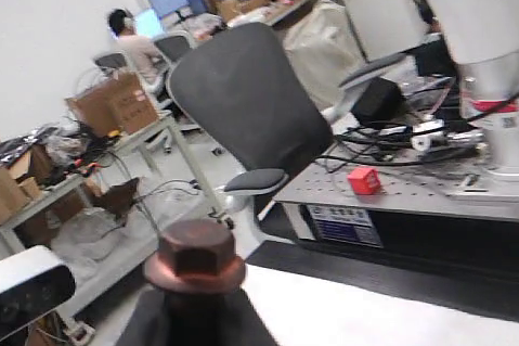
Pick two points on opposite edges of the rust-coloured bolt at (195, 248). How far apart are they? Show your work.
Real span ≈ 1.4 cm
Opposite edges: (195, 220), (195, 293)
Span in pixels = 293 − 220 = 73 px
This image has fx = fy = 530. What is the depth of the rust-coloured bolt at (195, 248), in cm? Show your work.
Depth = focal length × real span / span in pixels = 530 × 1.4 / 73 = 10.2 cm
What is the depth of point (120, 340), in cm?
9.6
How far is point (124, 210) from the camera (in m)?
2.59
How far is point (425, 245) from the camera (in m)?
0.62
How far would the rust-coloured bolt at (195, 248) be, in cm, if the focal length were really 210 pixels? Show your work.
Depth = focal length × real span / span in pixels = 210 × 1.4 / 73 = 4.0 cm
